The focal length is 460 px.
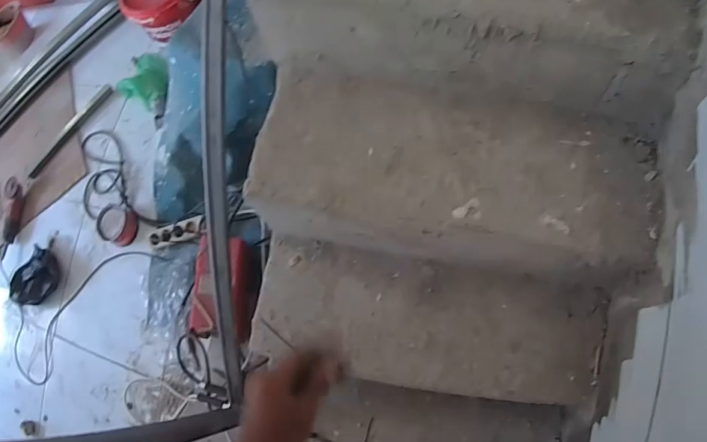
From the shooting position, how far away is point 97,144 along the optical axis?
1.57 m

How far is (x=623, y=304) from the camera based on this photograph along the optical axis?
0.75 metres

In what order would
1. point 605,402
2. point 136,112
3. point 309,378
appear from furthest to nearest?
point 136,112 > point 605,402 > point 309,378

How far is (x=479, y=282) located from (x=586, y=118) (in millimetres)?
382

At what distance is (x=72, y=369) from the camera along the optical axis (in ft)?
4.37

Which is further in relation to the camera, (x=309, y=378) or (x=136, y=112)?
(x=136, y=112)

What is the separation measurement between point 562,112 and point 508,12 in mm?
261

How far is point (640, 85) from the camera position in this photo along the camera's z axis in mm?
620

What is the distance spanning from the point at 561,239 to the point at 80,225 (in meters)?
1.57

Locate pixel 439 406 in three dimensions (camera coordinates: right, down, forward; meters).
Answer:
(0.204, 0.447, 1.033)

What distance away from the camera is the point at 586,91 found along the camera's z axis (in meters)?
0.69

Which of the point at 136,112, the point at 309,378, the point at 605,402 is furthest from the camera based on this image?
the point at 136,112

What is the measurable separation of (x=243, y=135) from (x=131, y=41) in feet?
3.12

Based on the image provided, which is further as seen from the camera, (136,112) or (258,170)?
(136,112)

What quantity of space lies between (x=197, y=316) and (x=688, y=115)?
1153 millimetres

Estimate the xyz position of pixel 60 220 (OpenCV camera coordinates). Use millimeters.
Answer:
(-1111, 23, 1497)

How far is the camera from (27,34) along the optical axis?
1.88 m

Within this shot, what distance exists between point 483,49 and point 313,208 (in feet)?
1.23

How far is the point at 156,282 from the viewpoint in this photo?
1.36m

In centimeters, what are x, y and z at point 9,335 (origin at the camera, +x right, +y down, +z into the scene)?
(-134.8, 48.6, 140.2)

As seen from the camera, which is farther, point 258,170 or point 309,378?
point 258,170

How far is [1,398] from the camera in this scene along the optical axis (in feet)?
4.44

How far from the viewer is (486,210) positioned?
0.72m
